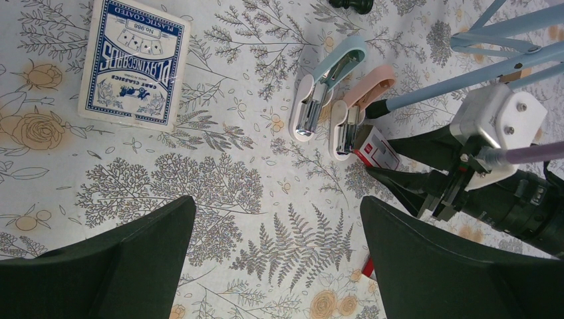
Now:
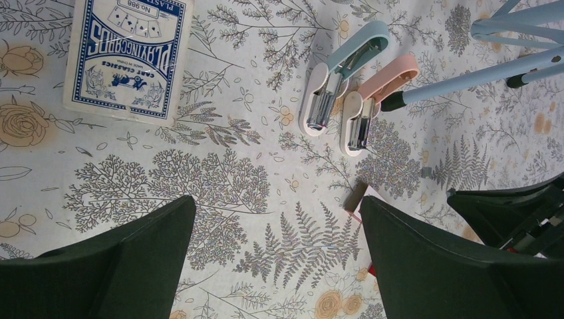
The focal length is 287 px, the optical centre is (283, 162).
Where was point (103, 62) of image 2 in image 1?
[112, 76]
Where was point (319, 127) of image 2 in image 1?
[308, 133]
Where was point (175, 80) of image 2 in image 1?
[174, 91]
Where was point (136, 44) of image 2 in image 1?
[141, 60]
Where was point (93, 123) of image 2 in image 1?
[103, 129]
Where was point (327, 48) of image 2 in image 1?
[314, 61]
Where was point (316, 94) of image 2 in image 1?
[304, 102]
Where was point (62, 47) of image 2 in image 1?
[78, 64]
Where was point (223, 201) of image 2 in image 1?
[219, 201]
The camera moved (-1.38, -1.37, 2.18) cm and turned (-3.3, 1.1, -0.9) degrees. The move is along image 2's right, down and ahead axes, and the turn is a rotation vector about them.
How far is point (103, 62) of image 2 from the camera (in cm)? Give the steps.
In image 1: (112, 76)
Lens distortion: small
With the camera's turn undone = (112, 76) rotated by (3.3, -1.1, 0.9) degrees = (103, 54)
Parallax in y = 54 - 62 = -8 px, too small to triangulate
Depth ≈ 17.6 cm
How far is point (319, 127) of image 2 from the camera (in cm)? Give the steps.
In image 1: (308, 133)
Lens distortion: small
With the camera's turn undone = (308, 133) rotated by (3.3, -1.1, 0.9) degrees = (303, 117)
Parallax in x = 303 - 319 = -16 px
Pixels from centre = 303 - 283 = 20 px
Depth = (focal length * move right - pixels from centre * move ahead) / parallax = (287 * (-1.38) - 20 * 2.18) / (-16) = (-396.06 - 43.6) / (-16) = -439.66 / (-16) = 27.5 cm
